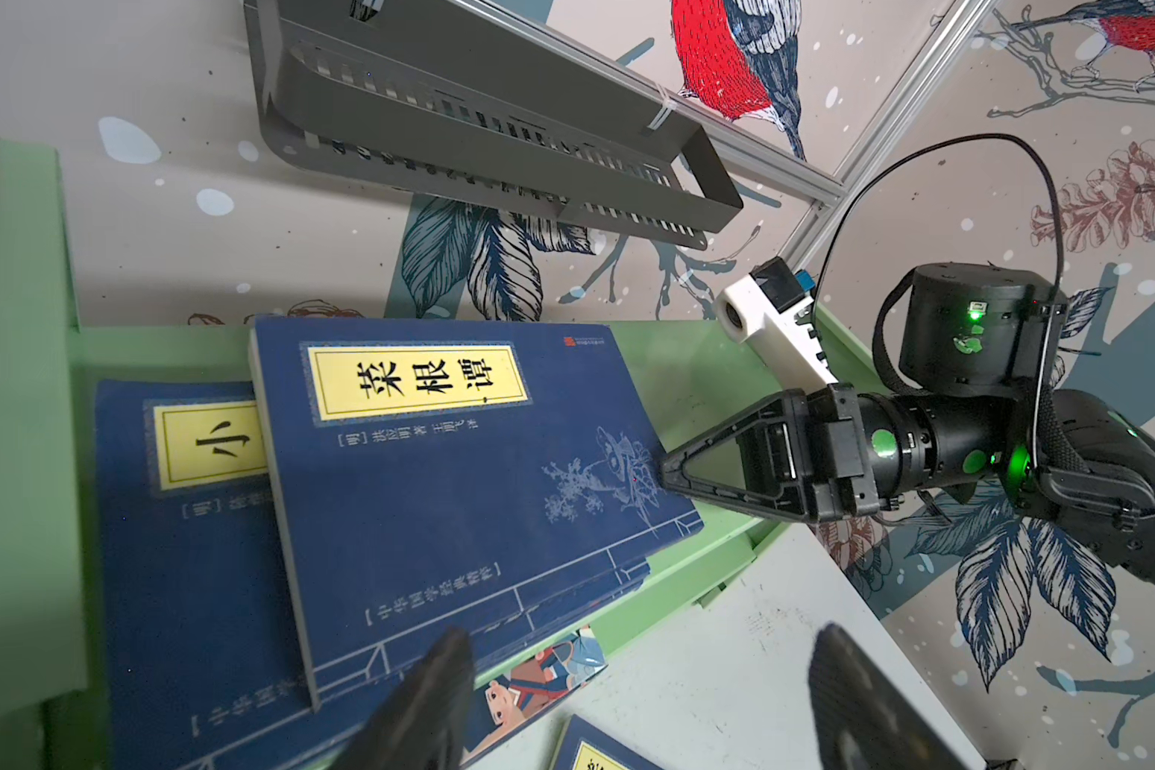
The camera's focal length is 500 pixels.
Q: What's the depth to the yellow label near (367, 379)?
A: approximately 21.2 centimetres
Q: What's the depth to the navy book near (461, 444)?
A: approximately 22.2 centimetres
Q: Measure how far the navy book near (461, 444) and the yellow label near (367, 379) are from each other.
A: approximately 4.6 centimetres
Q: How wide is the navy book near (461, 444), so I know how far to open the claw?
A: approximately 13.5 centimetres
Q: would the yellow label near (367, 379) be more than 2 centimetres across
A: yep
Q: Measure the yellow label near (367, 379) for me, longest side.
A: approximately 9.2 centimetres
